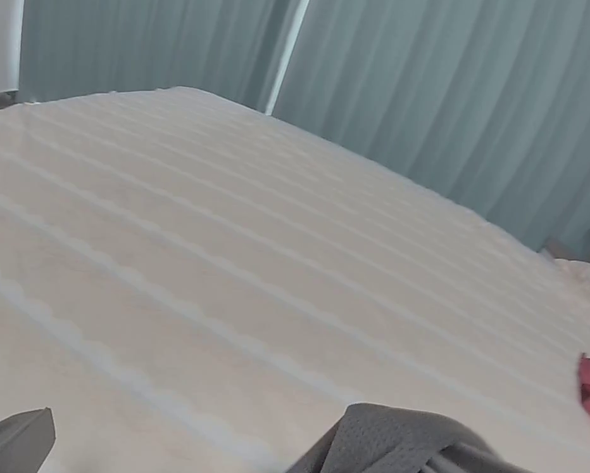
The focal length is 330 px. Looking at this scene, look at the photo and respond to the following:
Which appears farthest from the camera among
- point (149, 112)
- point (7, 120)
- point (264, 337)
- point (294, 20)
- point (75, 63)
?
point (75, 63)

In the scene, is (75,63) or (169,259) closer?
(169,259)

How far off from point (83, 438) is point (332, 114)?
1405mm

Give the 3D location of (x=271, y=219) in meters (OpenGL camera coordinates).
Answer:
(-0.030, 0.022, -0.429)

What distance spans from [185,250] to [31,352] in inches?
6.78

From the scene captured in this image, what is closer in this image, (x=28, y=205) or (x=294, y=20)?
(x=28, y=205)

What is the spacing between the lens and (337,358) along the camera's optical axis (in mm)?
269

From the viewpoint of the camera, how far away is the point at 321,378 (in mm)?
243

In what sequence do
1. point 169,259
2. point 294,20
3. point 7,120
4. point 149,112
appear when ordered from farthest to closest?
point 294,20, point 149,112, point 7,120, point 169,259

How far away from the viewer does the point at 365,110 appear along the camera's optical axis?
52.59 inches

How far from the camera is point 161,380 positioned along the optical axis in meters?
0.18

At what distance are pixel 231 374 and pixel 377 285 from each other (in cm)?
24.0

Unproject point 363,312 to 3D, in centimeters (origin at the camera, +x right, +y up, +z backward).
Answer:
(7.3, -7.7, -34.3)

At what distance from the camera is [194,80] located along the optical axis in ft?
4.51

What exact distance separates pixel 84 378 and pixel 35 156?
33.7 centimetres

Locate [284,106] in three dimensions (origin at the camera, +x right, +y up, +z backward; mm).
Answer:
(-28, 553, -1378)

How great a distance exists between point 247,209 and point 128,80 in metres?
1.44

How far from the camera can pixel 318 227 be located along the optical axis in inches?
18.53

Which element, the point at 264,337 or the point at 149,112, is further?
the point at 149,112

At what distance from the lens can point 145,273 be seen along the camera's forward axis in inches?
9.94

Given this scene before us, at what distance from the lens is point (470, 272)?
592mm

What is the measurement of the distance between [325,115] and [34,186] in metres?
1.25

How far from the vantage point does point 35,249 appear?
0.705ft
